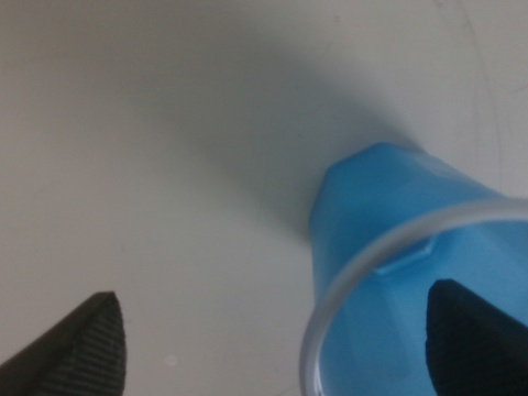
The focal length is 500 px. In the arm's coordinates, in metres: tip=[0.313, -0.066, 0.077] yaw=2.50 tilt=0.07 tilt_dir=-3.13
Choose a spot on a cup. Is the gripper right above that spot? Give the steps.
Cup: pixel (439, 238)
Going straight down, the gripper lands at: (267, 227)
Offset right in the picture ~ 0.061 m
Offset up in the picture ~ -0.007 m
Picture right, in the arm's axes = (cos(yaw), sin(yaw)) = (cos(2.50), sin(2.50)) = (-0.801, 0.598)
Picture up, in the arm's axes = (-sin(yaw), cos(yaw)) = (-0.598, -0.801)
Move = offset right * picture right + offset up * picture up = 0.061 * (-0.801, 0.598) + (-0.007) * (-0.598, -0.801) = (-0.045, 0.042) m
Target = tip + move = (0.313, -0.066) + (-0.045, 0.042) = (0.268, -0.024) m
Distance to move = sqrt((-0.045)**2 + 0.042**2) = 0.062 m
Lined up (within 0.02 m)? 0.062 >= 0.02, so no
